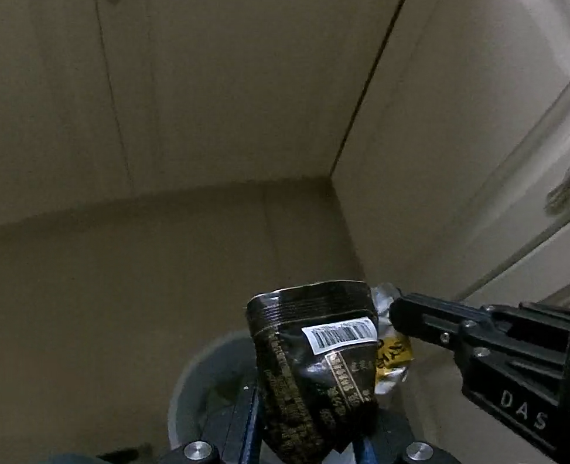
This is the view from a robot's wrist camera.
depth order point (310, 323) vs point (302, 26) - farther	point (302, 26)
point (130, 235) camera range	81.3cm
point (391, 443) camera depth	7.8cm
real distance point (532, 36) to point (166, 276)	78.0cm
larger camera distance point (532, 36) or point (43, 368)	point (43, 368)
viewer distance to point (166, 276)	78.4cm
